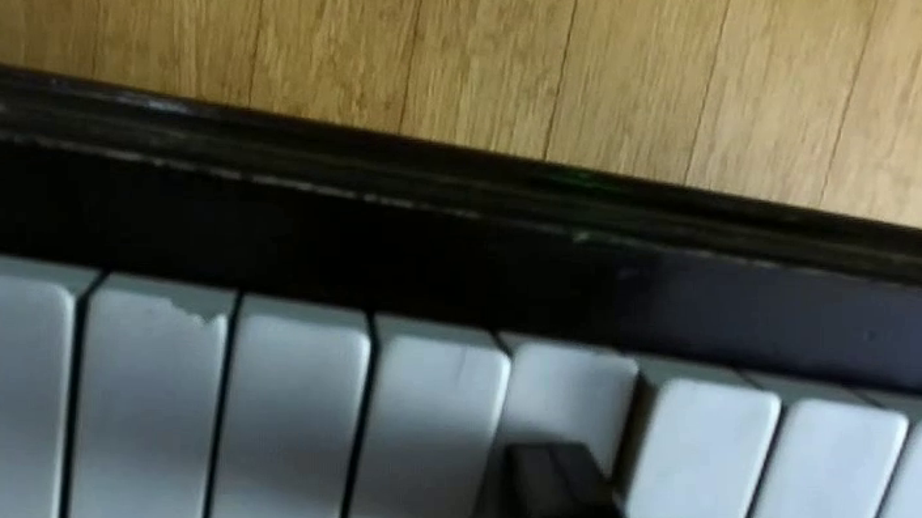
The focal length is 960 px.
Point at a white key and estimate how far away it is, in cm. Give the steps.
Position in the image: (570, 387)
Edges: (507, 387), (628, 416)
Apparent span = sqrt((628 - 507)**2 + (416 - 387)**2) = 124 px
Real span ~ 2.2 cm
Depth = focal length * real span / apparent span = 960 * 2.2 / 124 = 17.0 cm
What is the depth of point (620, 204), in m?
0.188
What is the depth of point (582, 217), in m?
0.174
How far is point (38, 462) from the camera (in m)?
0.158
